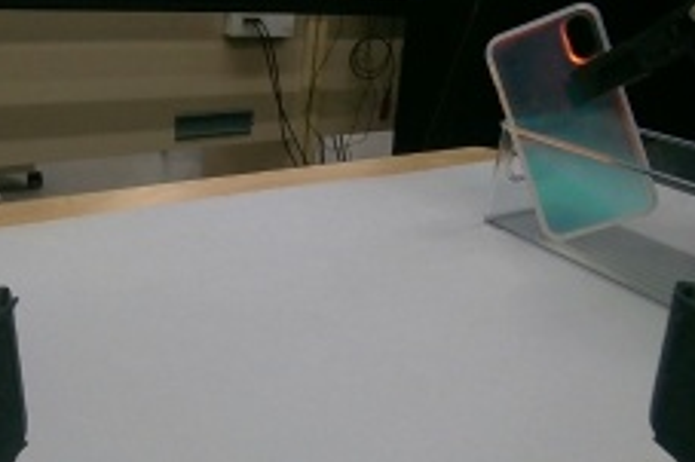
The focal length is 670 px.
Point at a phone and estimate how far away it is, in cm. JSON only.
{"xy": [574, 133], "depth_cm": 43.5}
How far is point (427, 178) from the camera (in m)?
0.572
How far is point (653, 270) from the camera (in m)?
0.423
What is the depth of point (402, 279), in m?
0.391
